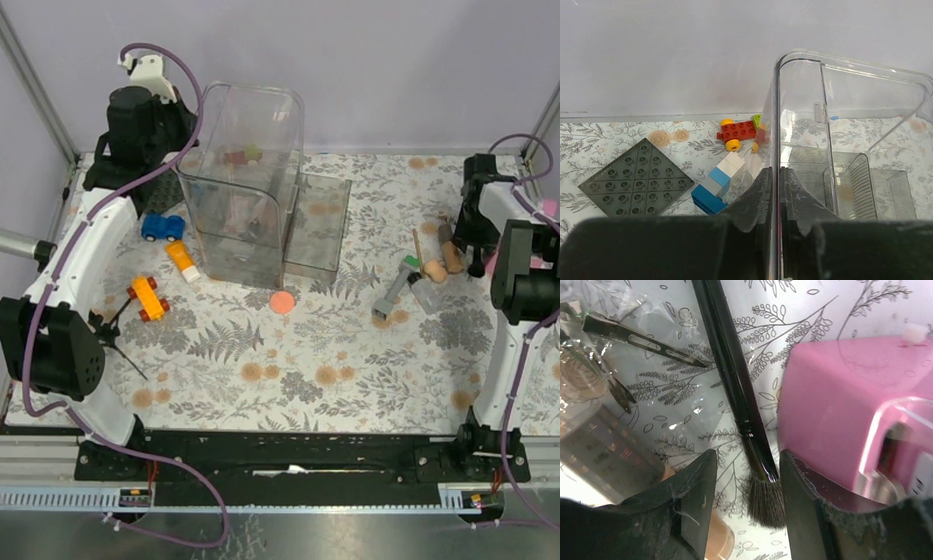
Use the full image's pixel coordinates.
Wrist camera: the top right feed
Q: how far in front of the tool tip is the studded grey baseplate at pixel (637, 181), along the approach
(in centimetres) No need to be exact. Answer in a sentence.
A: In the gripper's forward direction, the gap from the tips to the studded grey baseplate at pixel (637, 181) measures 14 cm.
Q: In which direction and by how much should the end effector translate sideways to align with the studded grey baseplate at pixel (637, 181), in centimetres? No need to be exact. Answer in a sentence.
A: The lateral move that lines the hand up with the studded grey baseplate at pixel (637, 181) is 25 cm left.
